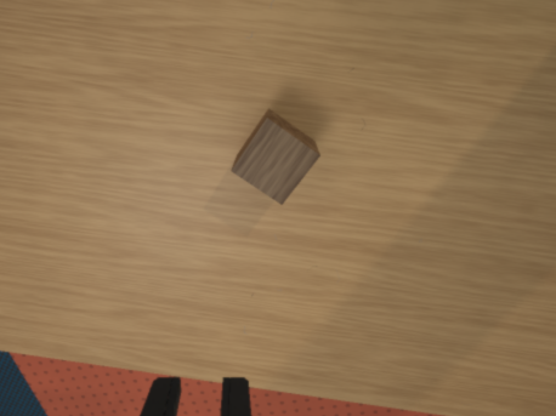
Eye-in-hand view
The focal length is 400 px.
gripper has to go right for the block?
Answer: yep
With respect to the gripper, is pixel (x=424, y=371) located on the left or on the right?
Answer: right
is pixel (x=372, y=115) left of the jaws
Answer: nope
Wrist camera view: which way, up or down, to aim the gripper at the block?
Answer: up
